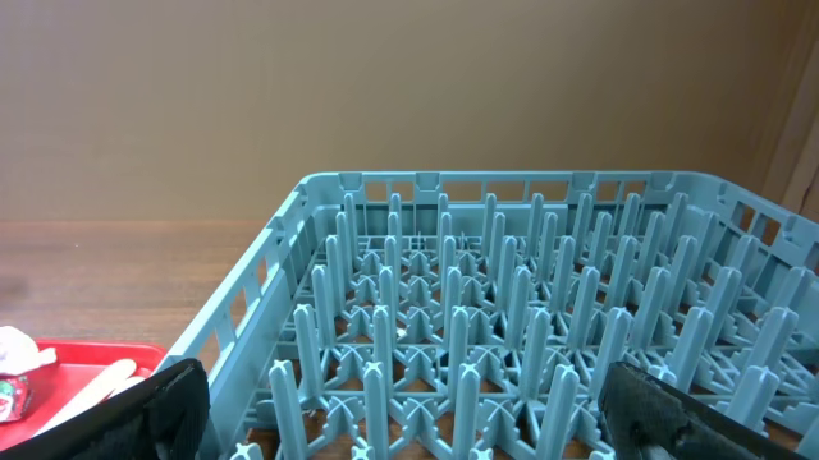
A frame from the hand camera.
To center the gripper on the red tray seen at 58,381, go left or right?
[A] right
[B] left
B
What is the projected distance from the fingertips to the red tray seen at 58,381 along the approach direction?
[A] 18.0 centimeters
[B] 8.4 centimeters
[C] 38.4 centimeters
A
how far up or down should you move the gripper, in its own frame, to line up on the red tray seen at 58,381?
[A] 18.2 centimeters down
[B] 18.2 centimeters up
A
